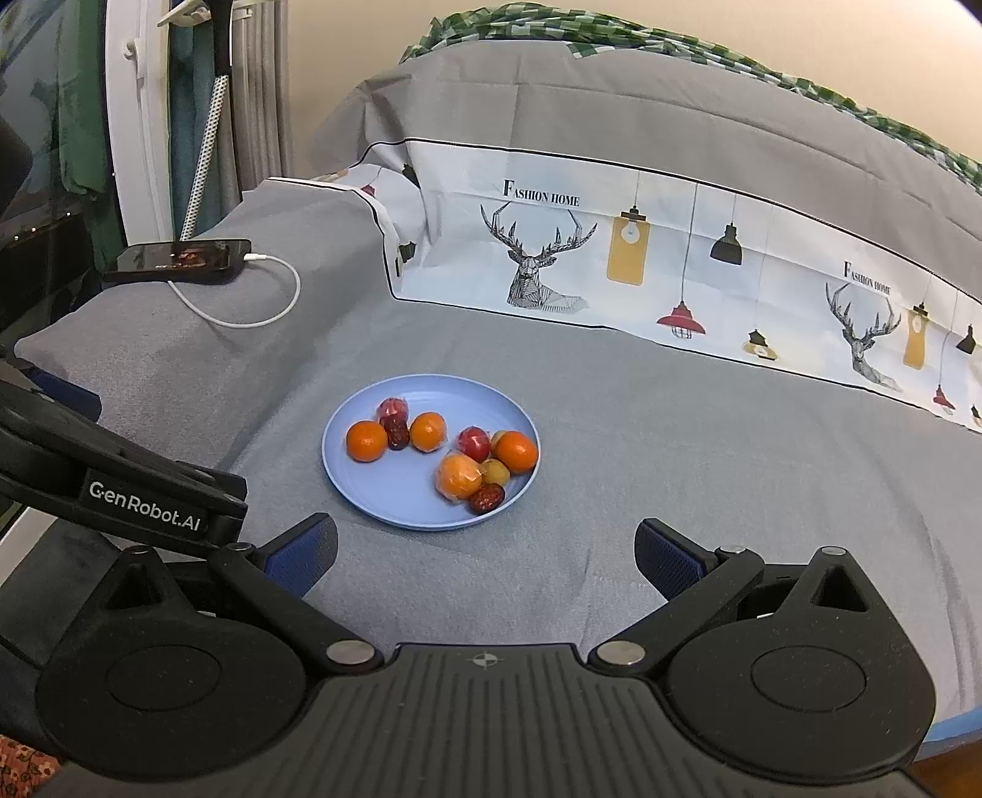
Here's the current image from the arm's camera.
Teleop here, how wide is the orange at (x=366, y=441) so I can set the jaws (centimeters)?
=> 4 cm
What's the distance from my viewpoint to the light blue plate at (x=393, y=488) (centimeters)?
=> 39 cm
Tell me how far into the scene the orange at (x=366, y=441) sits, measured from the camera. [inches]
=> 16 in
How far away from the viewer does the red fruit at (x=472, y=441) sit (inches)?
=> 16 in
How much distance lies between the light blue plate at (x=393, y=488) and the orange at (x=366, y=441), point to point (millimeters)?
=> 49 mm
